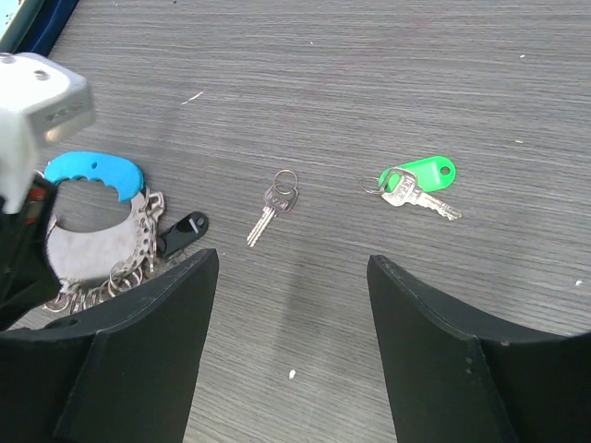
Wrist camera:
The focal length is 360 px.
Would you agree or disagree that, from the camera's view, the silver key located at (407, 191) is not on the gripper's right?
Disagree.
Which side of centre would the light-blue grip located at (115, 171) appear on in a copy of this photo wrongly mirrored left-to-right twice, left or right?
Left.
To centre the silver key located at (407, 191) by trimming the frame, which side should I trim, right or left?
Left.
